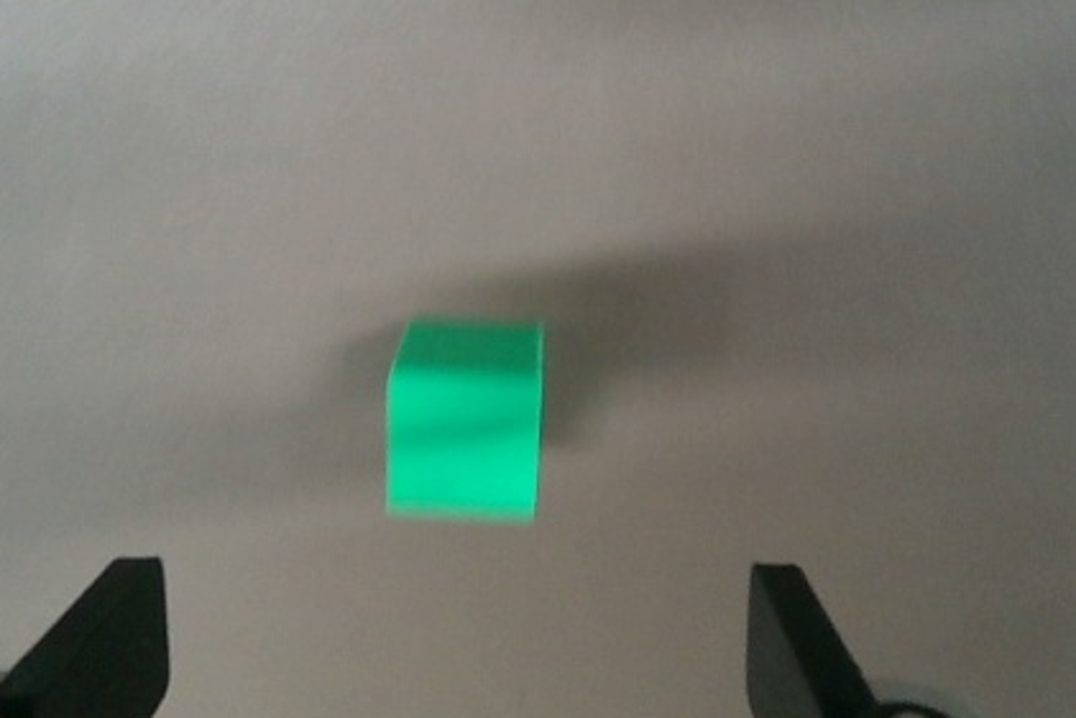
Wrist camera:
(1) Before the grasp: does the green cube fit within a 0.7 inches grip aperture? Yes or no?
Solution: No
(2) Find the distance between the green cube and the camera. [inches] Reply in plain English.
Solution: 8.4 inches, roughly.
